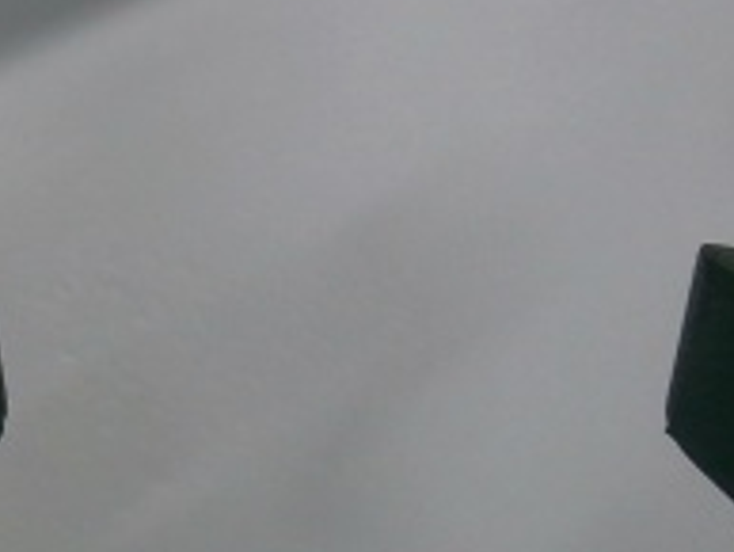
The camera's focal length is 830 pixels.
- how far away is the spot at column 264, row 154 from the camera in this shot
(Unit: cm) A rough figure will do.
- It's 20 centimetres away.
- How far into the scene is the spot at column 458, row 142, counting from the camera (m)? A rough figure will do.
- Somewhere near 0.21 metres.
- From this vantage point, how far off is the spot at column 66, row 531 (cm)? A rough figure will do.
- Approximately 16 centimetres.
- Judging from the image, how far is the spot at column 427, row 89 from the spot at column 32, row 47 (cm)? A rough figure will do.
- About 10 centimetres apart.
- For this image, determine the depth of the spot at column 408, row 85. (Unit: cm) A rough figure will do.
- About 22 centimetres.
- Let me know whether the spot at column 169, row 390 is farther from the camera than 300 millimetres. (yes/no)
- No.
